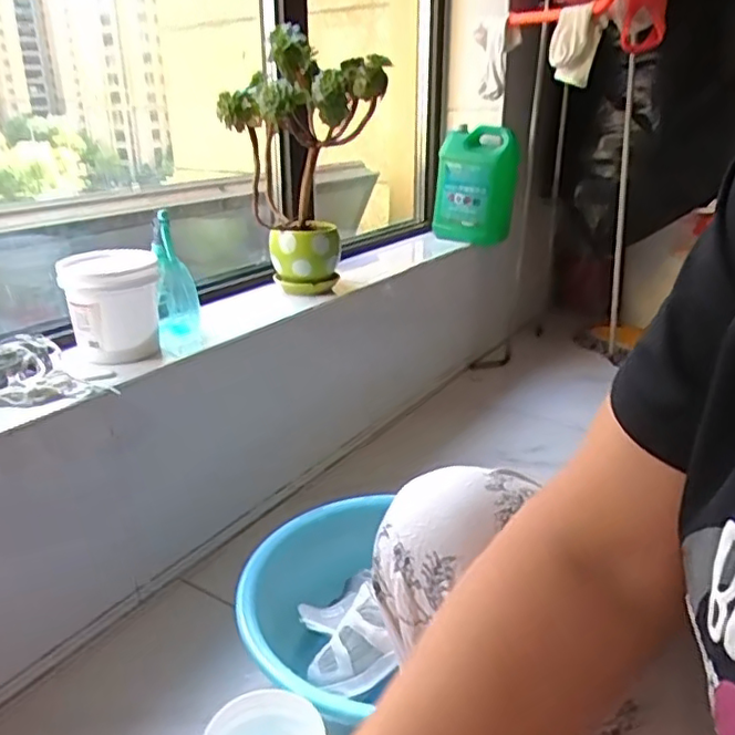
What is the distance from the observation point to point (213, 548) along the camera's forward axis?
1.039m

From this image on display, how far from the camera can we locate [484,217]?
156.6 centimetres

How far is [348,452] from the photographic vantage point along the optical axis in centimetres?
131.0

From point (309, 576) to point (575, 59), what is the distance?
1.064 meters

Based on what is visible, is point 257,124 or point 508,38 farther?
point 508,38

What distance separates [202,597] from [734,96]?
5.135 ft

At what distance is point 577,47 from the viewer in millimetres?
1275

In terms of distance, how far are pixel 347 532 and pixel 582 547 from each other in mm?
647

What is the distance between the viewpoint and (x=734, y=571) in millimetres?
222

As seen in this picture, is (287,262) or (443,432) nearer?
(287,262)

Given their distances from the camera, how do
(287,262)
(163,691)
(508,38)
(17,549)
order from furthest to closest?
1. (508,38)
2. (287,262)
3. (17,549)
4. (163,691)

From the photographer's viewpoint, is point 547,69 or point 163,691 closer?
point 163,691

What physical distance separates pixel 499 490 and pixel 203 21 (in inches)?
79.98

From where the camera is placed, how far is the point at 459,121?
151.1 centimetres

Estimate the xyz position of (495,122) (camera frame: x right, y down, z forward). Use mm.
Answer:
(293, -563, 1538)

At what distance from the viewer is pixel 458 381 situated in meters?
1.641

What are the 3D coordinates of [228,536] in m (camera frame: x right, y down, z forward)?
(-0.223, 0.270, 1.073)

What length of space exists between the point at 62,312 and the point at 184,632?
487 millimetres

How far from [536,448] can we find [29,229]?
101.4 centimetres

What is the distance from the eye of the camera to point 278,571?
0.837 m

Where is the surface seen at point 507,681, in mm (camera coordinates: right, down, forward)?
(61, 138, 294)

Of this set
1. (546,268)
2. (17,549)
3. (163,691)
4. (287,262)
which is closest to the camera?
(163,691)

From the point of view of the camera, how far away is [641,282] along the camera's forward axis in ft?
5.868
